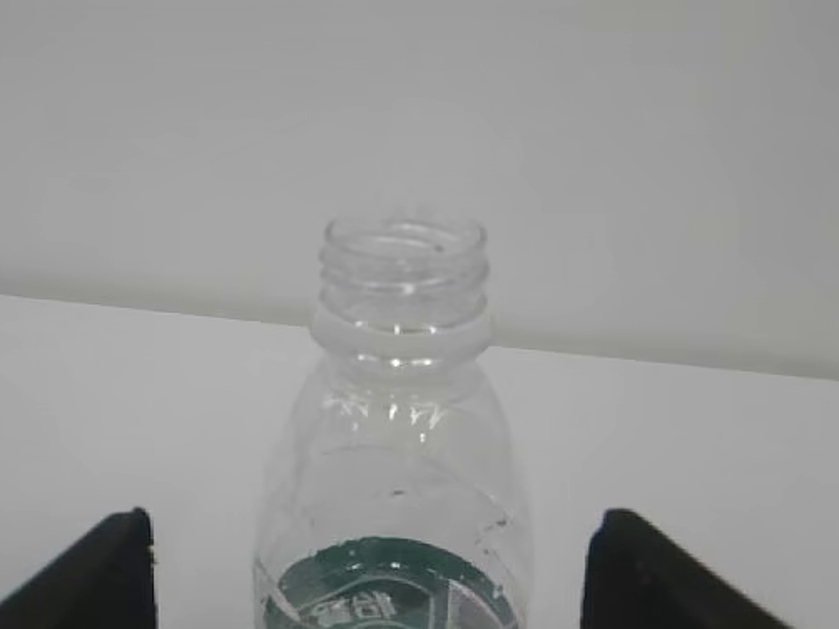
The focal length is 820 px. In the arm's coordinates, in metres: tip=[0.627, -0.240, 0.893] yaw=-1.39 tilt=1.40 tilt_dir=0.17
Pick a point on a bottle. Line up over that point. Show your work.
Bottle: pixel (395, 420)
Going straight down, the gripper lands: below the picture
Gap right in the picture ≈ 0.025 m
Gap up in the picture ≈ 0.226 m
Picture right, in the arm's axes = (cos(yaw), sin(yaw)) = (cos(-1.39), sin(-1.39)) = (0.180, -0.984)
Picture up, in the arm's axes = (-sin(yaw), cos(yaw)) = (0.984, 0.180)
Move = gap right * picture right + gap up * picture up = 0.025 * (0.180, -0.984) + 0.226 * (0.984, 0.180) = (0.227, 0.016) m
Target = tip + move = (0.627, -0.240) + (0.227, 0.016) = (0.854, -0.224) m
Length of the move = sqrt(0.227^2 + 0.016^2) = 0.228 m
Lined up to begin with (within 0.02 m)? 0.228 >= 0.02, so no
